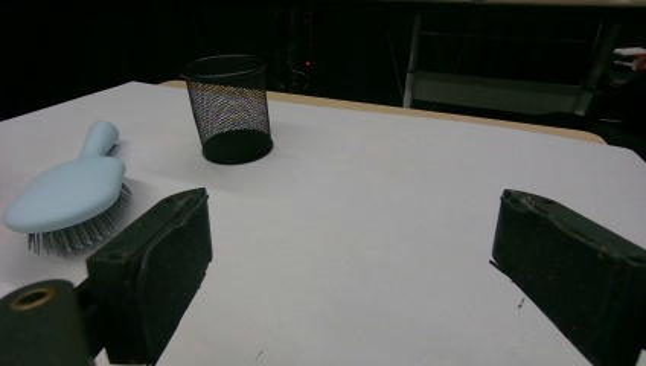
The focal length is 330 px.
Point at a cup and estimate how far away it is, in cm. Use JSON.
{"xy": [224, 78], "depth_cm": 31.1}
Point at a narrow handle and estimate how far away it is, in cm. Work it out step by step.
Pixel: (101, 138)
Edge pixels: (87, 136), (109, 145)
Span in pixels = √((109 − 87)² + (145 − 136)²) = 24 px
Actual span ≈ 2.6 cm
Depth = focal length × actual span / span in pixels = 330 × 2.6 / 24 = 35.8 cm
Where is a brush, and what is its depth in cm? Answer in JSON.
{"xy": [67, 208], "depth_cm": 22.8}
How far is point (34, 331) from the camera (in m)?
0.048
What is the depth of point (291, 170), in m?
0.352
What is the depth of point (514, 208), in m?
0.086
